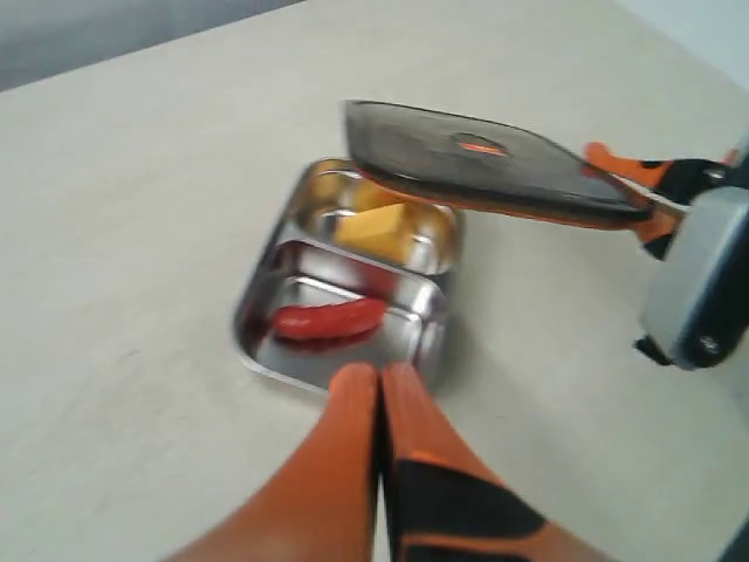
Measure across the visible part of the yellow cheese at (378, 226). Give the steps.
Real size ≈ 6.2 cm
Endpoints: (346, 216), (410, 236)
Apparent size = √((410 - 346)² + (236 - 216)²) = 67 px
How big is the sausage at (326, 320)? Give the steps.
Real size ≈ 9.2 cm
Endpoints: (273, 326), (383, 314)
Apparent size = √((383 - 273)² + (326 - 314)²) = 111 px
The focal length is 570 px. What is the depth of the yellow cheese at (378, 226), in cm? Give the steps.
Depth = focal length · real size / apparent size = 570 · 6.2 / 67 = 52.7 cm
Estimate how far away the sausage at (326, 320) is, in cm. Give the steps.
Depth = focal length · real size / apparent size = 570 · 9.2 / 111 = 47.2 cm
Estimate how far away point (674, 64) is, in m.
0.80
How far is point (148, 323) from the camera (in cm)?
47.1
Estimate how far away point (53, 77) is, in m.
0.62
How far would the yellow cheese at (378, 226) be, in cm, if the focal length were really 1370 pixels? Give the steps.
Depth = focal length · real size / apparent size = 1370 · 6.2 / 67 = 126.8 cm
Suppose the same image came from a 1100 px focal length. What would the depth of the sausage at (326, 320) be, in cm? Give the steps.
Depth = focal length · real size / apparent size = 1100 · 9.2 / 111 = 91.2 cm
